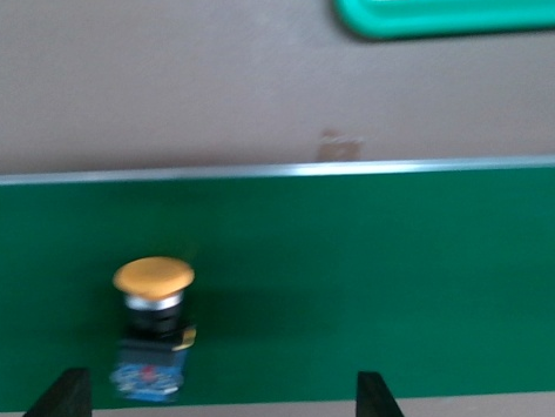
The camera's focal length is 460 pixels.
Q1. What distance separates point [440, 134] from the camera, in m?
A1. I'd say 0.321 metres.

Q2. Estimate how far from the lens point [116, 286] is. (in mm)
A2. That's 261 millimetres.

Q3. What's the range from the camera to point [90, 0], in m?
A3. Roughly 0.286 metres from the viewpoint.

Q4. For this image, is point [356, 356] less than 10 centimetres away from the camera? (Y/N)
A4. N

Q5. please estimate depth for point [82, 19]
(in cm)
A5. 28.9 centimetres or so.

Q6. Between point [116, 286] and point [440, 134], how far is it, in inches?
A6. About 9.3 inches.

